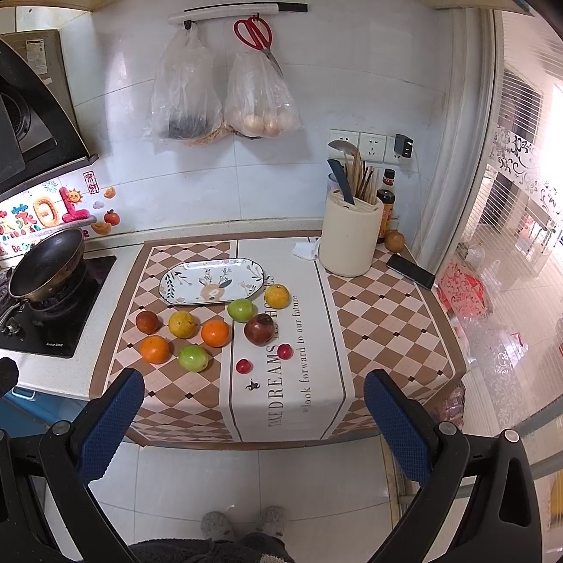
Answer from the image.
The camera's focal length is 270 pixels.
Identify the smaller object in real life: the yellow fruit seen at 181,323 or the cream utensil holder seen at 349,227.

yellow fruit

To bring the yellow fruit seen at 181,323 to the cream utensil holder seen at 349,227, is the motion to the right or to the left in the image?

right

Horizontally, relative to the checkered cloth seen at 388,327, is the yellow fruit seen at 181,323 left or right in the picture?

left

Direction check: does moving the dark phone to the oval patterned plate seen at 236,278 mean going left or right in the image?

left

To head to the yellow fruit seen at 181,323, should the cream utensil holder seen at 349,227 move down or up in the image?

down

